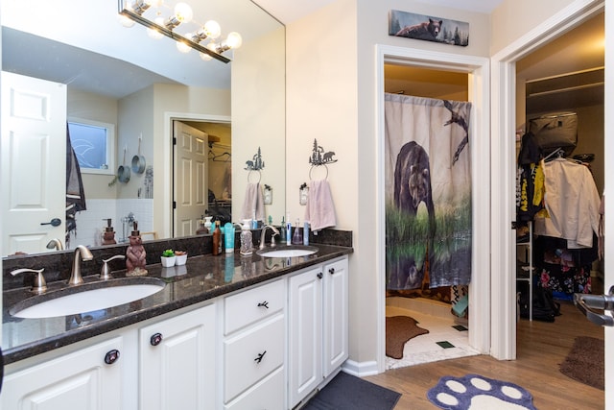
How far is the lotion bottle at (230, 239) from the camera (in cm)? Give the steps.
Opposite edges: (229, 222), (229, 253)
Real span ≈ 19.4 cm
Span in the image = 253 - 222 = 31 px
Focal length ≈ 300 px
Depth = focal length × real span / span in the image = 300 × 19.4 / 31 = 187.7 cm
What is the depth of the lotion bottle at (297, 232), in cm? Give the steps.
Opposite edges: (298, 218), (297, 244)
Real span ≈ 19.9 cm
Span in the image = √((298 - 297)² + (244 - 218)²) = 26 px
Depth = focal length × real span / span in the image = 300 × 19.9 / 26 = 229.6 cm
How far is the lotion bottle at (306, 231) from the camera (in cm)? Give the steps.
Opposite edges: (306, 221), (306, 245)
Real span ≈ 17.8 cm
Span in the image = 245 - 221 = 24 px
Depth = focal length × real span / span in the image = 300 × 17.8 / 24 = 222.5 cm
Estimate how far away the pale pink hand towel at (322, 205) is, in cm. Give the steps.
Opposite edges: (315, 180), (322, 229)
Real span ≈ 34.5 cm
Span in the image = √((322 - 315)² + (229 - 180)²) = 49 px
Depth = focal length × real span / span in the image = 300 × 34.5 / 49 = 211.2 cm
